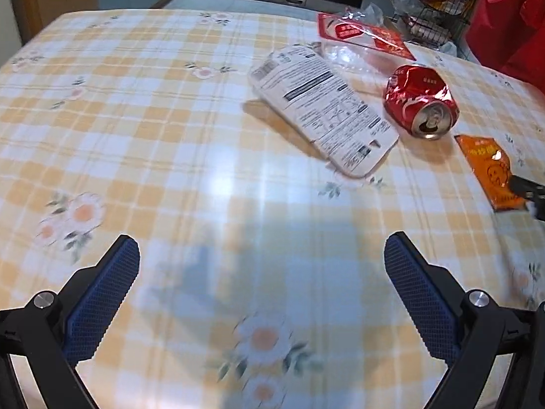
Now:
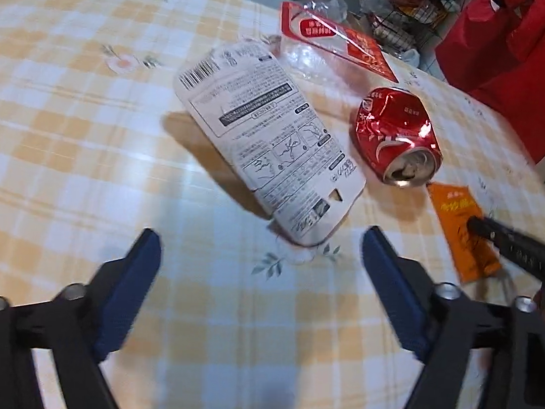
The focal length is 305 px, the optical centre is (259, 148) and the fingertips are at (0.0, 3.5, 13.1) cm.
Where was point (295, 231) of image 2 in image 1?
[346, 166]
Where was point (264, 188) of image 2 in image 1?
[320, 139]
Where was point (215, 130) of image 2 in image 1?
[281, 105]
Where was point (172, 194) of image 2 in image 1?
[257, 148]
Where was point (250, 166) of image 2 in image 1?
[309, 126]
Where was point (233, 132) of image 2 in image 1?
[294, 105]
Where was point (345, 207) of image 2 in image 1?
[383, 151]
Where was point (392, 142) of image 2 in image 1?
[413, 102]
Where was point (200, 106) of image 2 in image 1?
[269, 90]
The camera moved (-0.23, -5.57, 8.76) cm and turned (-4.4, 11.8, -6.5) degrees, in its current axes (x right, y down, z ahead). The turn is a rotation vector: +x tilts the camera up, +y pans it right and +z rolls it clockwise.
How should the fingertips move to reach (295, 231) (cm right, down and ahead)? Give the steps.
Match in image 1: (346, 166)
Lens distortion: small
With the camera's turn undone = (346, 166) rotated by (4.4, -11.8, 6.5) degrees = (280, 148)
Parallax in y = 148 - 231 = -83 px
Pixels from centre = 148 - 148 = 0 px
Depth = (focal length × move down - pixels from centre × move ahead) / parallax = (305 × (-5.57) - 0 × 8.76) / (-83) = (-1698.85 - 0) / (-83) = -1698.85 / (-83) = 20.5 cm
Right of the camera ≈ 2.5 cm
Down from the camera ≈ 5.8 cm
From the fingertips = (right, down, depth) - fingertips = (2.5, 5.8, 20.5) - (0.0, 3.5, 13.1) = (2.5, 2.3, 7.4) cm
Is that point where the fingertips would close? no
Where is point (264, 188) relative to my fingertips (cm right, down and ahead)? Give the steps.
Match in image 1: (320, 139)
Lens distortion: small
With the camera's turn undone = (320, 139) rotated by (4.4, -11.8, 6.5) degrees = (259, 119)
Parallax in y = 119 - 188 = -69 px
Pixels from centre = 119 - 148 = -29 px
Depth = (focal length × move down - pixels from centre × move ahead) / parallax = (305 × (-5.57) - (-29) × 8.76) / (-69) = (-1698.85 - (-254.04)) / (-69) = -1444.81 / (-69) = 20.9 cm
Right of the camera = (x - centre x) × depth / focal length = (264 - 259) × 20.9 / 305 = 0.3 cm
Down from the camera = (y - centre y) × depth / focal length = (188 - 148) × 20.9 / 305 = 2.7 cm
From the fingertips = (right, down, depth) - fingertips = (0.3, 2.7, 20.9) - (0.0, 3.5, 13.1) = (0.3, -0.8, 7.8) cm
Is that point where the fingertips would close? no
